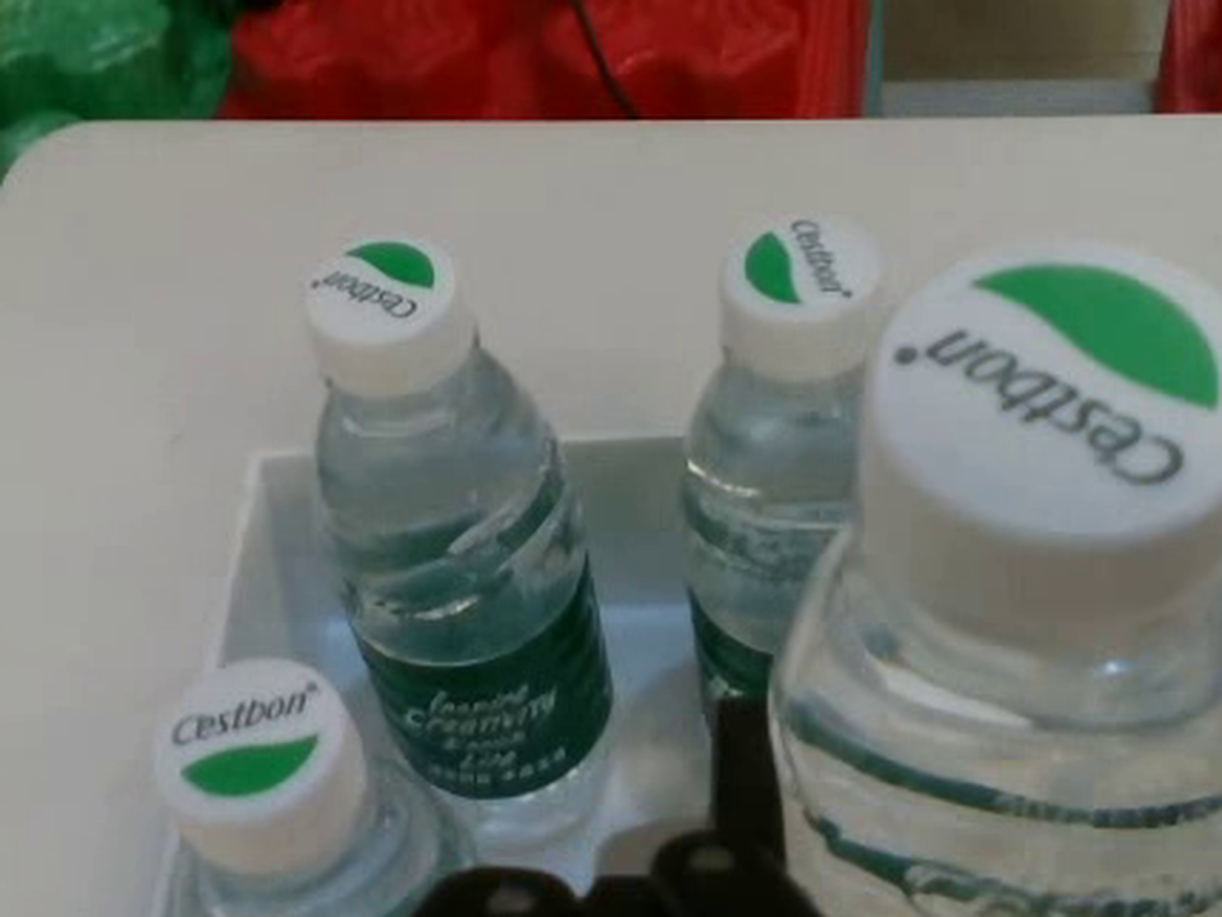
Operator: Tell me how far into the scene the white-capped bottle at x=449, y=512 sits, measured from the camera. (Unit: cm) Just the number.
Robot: 36.9
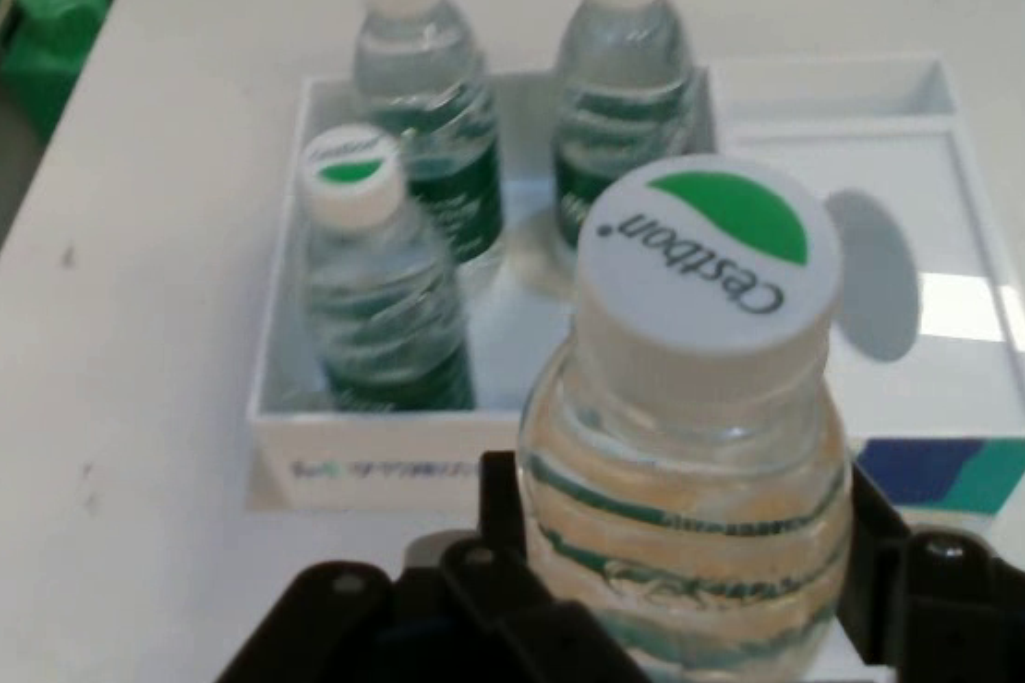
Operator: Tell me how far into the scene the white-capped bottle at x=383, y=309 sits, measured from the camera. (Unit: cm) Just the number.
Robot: 38.7
